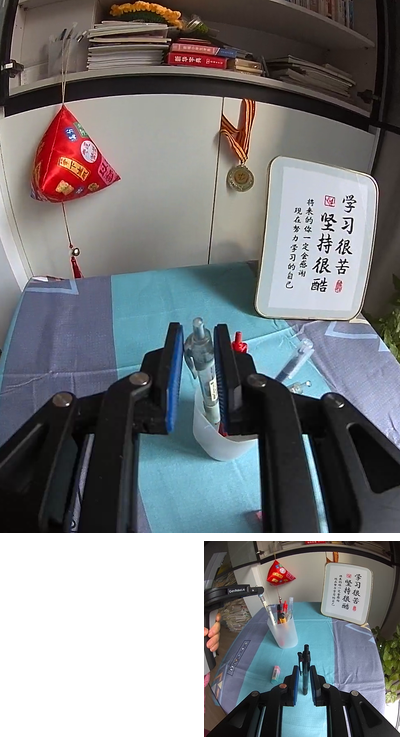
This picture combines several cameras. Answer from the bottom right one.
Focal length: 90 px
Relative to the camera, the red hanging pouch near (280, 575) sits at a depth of 0.484 meters.
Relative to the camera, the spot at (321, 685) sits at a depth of 0.078 meters.
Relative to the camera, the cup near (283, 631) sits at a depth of 0.235 meters.
